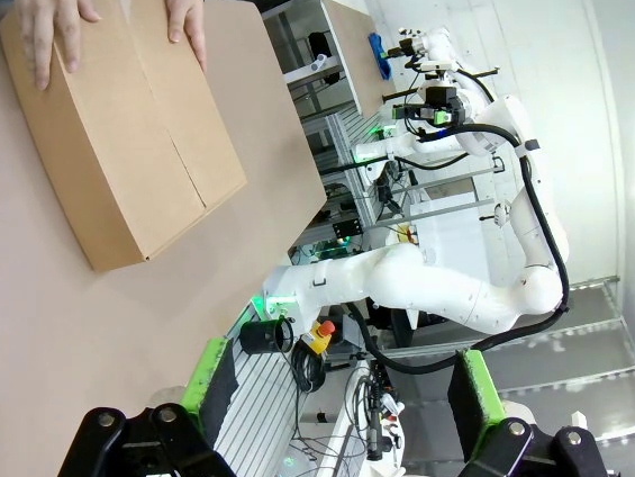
Operator: closer to camera: point column 26, row 332 or point column 353, row 165?
Robot: Point column 26, row 332 is nearer the lens.
Operator: please estimate depth for point column 496, row 1
Robot: The depth is 251 cm.
Operator: Tell which is farther away: point column 518, row 348 or point column 163, row 156.
Robot: The more distant is point column 518, row 348.
Operator: What's the distance between point column 26, row 332 and point column 160, row 80?
Robot: Best guess: 35 cm.
